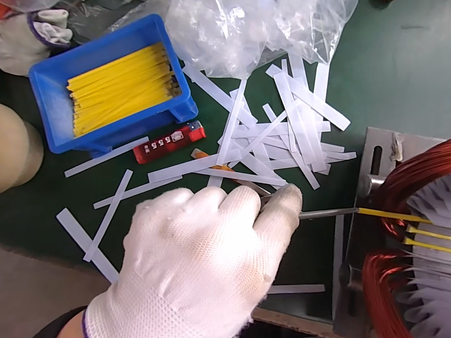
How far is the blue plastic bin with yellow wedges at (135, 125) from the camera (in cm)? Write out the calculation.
Opposite edges: (42, 119), (180, 64)
Physical size ≈ 16.1 cm
Apparent size = √((180 - 42)² + (119 - 64)²) = 149 px
Focal length ≈ 220 px
Distance from the camera = focal length · physical size / apparent size = 220 · 16.1 / 149 = 23.8 cm
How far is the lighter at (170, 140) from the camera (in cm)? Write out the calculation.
Opposite edges: (135, 157), (203, 127)
Physical size ≈ 8.5 cm
Apparent size = √((203 - 135)² + (157 - 127)²) = 74 px
Distance from the camera = focal length · physical size / apparent size = 220 · 8.5 / 74 = 25.3 cm
